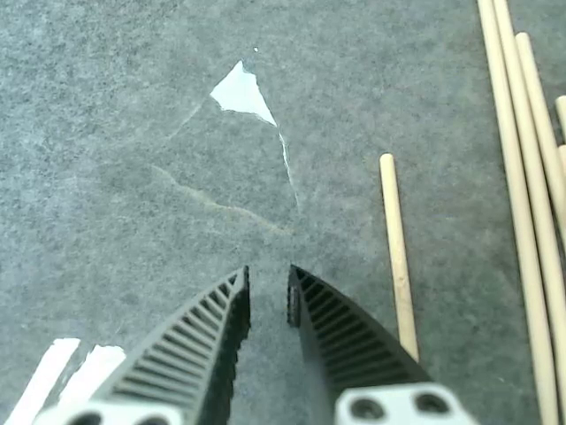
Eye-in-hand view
> Is it more than 70 mm from the camera to point column 226, row 268? Reply YES or NO.
YES
> How far does the camera sit from point column 294, row 245?
153 mm
> What's the distance to point column 440, row 346 from the camera position?
141 mm
> Give me the depth of point column 421, row 292.
147 mm
> What is the distance between the camera and point column 558, row 240?
150 mm
> What's the z-distance of point column 51, row 209 from the camera?
160 mm
